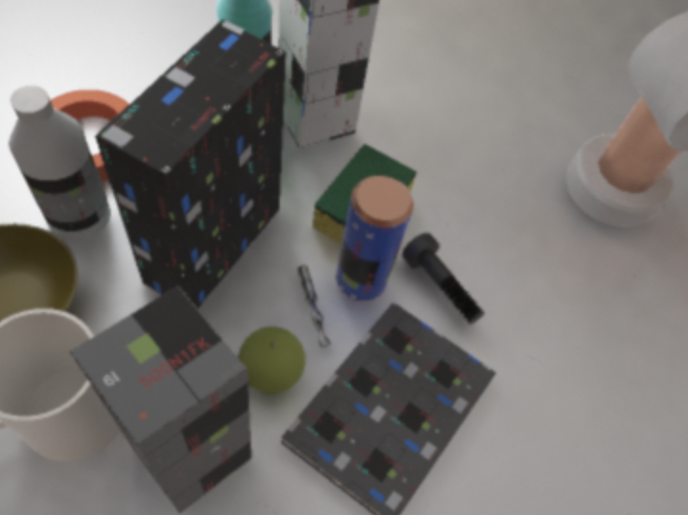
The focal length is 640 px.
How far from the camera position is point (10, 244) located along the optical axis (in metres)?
0.606

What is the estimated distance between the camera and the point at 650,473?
572 millimetres

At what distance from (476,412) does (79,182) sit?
0.420 metres

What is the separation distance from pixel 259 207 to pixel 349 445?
0.805 feet

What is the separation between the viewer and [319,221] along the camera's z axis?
0.660 meters

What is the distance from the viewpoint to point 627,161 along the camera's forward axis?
2.238 ft

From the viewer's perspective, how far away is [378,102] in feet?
2.589

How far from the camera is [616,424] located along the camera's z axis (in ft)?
1.954

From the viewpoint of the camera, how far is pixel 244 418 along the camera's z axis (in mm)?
436

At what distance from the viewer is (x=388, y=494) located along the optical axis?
0.518 meters

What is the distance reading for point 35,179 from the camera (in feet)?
1.838

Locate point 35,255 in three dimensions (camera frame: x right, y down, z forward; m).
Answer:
(-0.296, 0.000, 0.609)

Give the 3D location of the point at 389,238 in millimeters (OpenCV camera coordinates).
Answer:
(38, -15, 543)

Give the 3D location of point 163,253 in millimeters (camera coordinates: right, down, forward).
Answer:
(-152, -2, 536)
